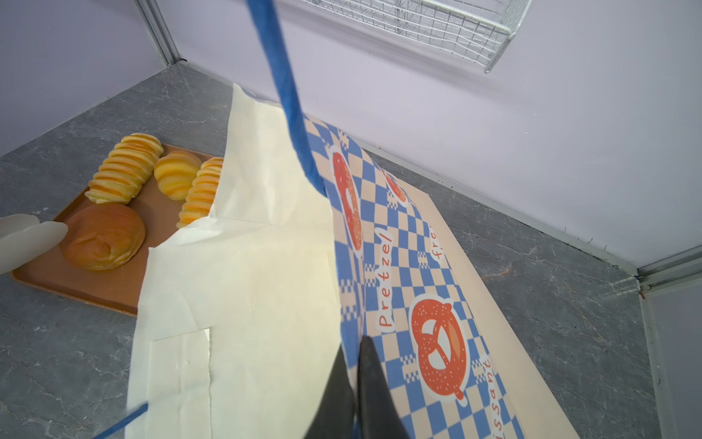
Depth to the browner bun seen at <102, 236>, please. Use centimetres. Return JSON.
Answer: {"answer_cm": 33.8}
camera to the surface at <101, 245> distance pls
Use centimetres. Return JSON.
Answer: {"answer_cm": 33.5}
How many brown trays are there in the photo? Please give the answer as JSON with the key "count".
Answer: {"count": 1}
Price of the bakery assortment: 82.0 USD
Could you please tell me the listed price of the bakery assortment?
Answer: 82.0 USD
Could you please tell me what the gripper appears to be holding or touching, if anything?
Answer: The gripper appears to be touching a paper sheet or bag with a blue-and-white checked pretzel print.
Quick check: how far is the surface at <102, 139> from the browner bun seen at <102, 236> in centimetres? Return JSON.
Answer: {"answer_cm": 26.7}
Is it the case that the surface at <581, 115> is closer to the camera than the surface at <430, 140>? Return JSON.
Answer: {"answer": true}
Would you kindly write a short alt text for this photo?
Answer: A pretzel-printed paper wrapper or bag in front of a tray of bread on a dark grey marbled surface.
